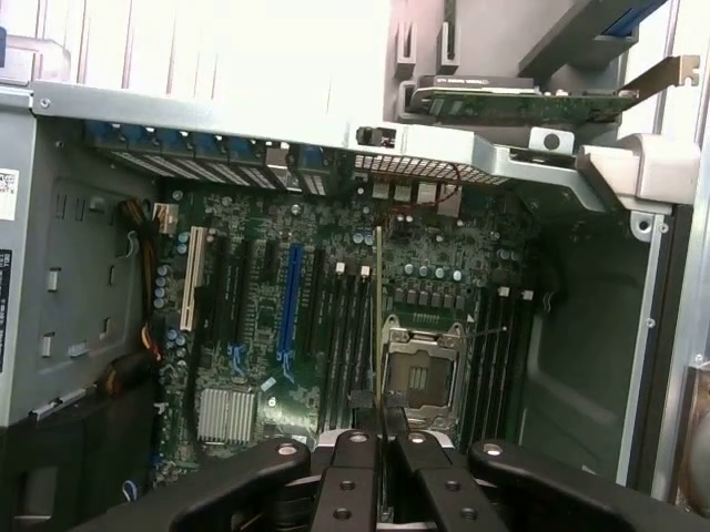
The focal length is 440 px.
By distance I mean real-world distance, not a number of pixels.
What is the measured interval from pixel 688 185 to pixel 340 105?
0.27m

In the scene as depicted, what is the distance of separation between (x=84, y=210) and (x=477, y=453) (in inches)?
10.69

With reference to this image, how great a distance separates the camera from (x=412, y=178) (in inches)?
13.39

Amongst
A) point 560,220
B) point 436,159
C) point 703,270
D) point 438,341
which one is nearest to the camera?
point 436,159

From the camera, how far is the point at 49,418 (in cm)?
25.1

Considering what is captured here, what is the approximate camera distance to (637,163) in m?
0.23

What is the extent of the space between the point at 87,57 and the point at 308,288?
28.4cm

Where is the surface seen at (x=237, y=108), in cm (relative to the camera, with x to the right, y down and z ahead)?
(-5.8, -8.2, 21.8)

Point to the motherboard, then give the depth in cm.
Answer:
(256,334), 37.3 cm

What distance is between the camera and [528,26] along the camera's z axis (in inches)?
14.89

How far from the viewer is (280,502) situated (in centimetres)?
9.4

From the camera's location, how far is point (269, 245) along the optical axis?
0.36m

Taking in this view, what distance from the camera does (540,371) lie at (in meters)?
0.36

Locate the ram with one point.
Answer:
(379, 288)

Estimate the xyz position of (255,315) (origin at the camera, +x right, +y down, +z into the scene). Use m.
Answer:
(-0.083, 0.037, 0.372)

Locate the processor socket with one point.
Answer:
(423, 371)

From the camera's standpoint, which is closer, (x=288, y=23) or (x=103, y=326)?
(x=103, y=326)

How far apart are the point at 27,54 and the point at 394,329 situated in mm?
308

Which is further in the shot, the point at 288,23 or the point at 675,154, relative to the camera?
the point at 288,23

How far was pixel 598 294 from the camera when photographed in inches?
11.27
